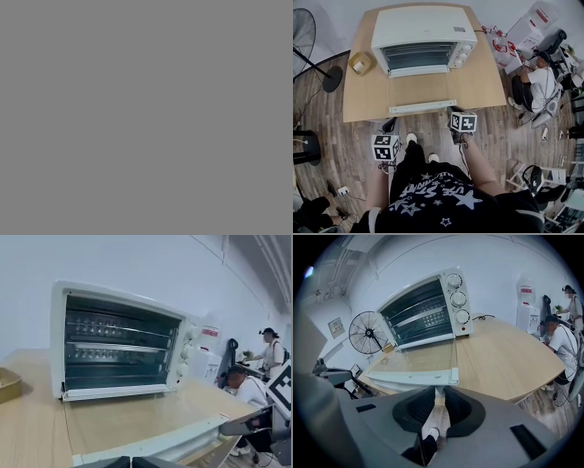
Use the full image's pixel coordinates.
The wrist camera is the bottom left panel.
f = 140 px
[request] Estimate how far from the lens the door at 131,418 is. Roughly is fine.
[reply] 29 centimeters.
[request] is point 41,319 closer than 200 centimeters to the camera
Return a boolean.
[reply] True
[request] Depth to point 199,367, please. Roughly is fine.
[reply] 168 centimeters.
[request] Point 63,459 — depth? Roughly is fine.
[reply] 15 centimeters.
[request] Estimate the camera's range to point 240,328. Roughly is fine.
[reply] 244 centimeters.
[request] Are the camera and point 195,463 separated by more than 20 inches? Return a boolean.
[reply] False
